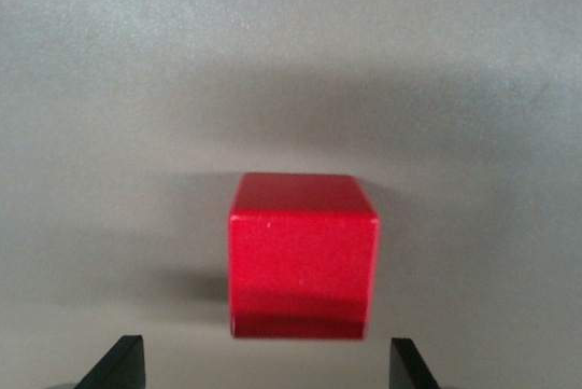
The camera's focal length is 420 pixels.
Question: how wide the red block at (303, 231) is? (in millimetres) Leave out the unit.
Answer: 48

Question: Estimate the distance between the camera and the red block at (303, 231). (in millimetres) Leave out the unit.
Answer: 135

